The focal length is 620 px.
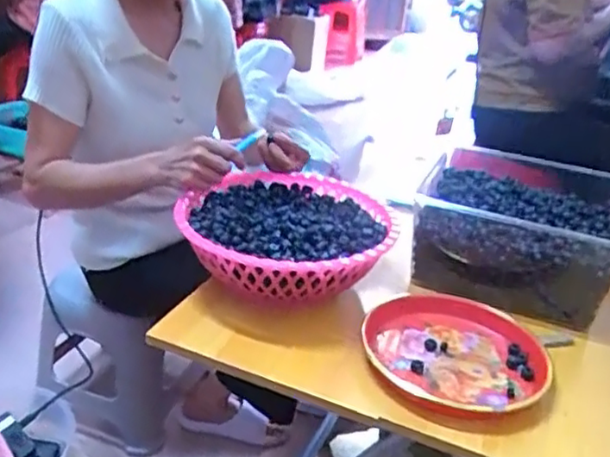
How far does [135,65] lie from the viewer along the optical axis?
962 mm

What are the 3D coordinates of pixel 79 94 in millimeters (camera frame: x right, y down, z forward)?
(-342, -204, 931)

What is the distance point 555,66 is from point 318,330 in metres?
1.25

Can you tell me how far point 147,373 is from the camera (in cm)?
136.9

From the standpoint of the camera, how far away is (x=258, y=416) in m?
1.28

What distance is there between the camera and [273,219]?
89.1cm

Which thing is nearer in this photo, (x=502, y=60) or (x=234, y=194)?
(x=234, y=194)

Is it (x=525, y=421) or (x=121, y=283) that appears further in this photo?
(x=121, y=283)

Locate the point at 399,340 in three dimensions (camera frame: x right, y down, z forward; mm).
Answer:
(121, 143, 796)

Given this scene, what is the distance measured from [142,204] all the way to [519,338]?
64.6cm

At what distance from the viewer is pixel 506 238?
862mm

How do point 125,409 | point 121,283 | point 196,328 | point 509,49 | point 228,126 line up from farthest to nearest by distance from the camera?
point 509,49, point 125,409, point 228,126, point 121,283, point 196,328

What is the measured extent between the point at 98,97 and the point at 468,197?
0.59m

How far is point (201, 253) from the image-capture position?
0.79 m

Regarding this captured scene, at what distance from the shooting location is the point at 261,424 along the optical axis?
1266 mm

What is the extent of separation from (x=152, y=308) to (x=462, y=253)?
51.7cm

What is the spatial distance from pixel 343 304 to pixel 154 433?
0.67 m

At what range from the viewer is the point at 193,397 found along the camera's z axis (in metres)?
1.31

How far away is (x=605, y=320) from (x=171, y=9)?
2.889 feet

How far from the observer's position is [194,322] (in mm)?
813

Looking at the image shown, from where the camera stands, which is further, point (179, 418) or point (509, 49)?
point (509, 49)

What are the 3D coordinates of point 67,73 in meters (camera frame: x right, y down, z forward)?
(-0.348, -0.227, 0.898)

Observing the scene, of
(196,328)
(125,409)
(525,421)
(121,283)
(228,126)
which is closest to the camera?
(525,421)
